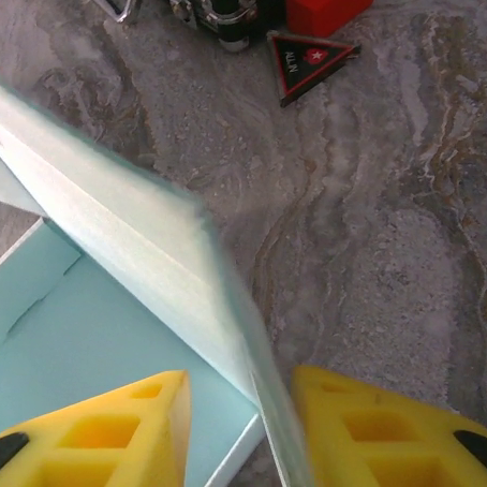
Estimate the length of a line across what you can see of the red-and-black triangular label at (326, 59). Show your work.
True span ≈ 5.9 cm
Endpoints: (276, 69), (360, 53)
Span in pixels = √((360 − 276)² + (69 − 53)²) = 86 px
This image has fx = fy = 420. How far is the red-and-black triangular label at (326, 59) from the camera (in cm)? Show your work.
Distance from the camera = focal length × true span / span in pixels = 420 × 5.9 / 86 = 28.8 cm
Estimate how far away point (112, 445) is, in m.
0.07
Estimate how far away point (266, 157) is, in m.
0.27
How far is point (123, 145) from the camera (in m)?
0.29
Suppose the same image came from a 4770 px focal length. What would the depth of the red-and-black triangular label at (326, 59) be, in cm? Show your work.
Distance from the camera = focal length × true span / span in pixels = 4770 × 5.9 / 86 = 327.2 cm
